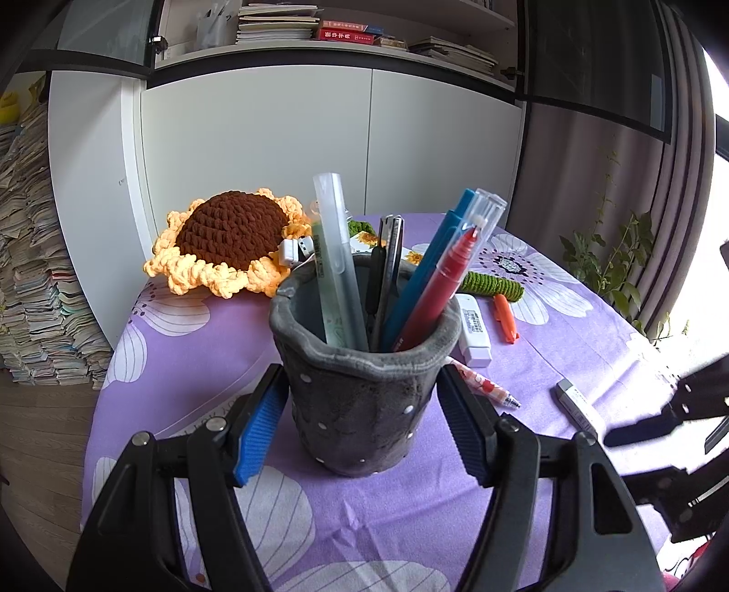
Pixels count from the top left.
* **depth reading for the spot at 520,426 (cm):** 7.2
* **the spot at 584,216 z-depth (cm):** 61.8
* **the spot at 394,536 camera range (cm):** 10.2
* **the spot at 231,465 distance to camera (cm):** 6.2
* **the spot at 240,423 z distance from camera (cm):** 7.5
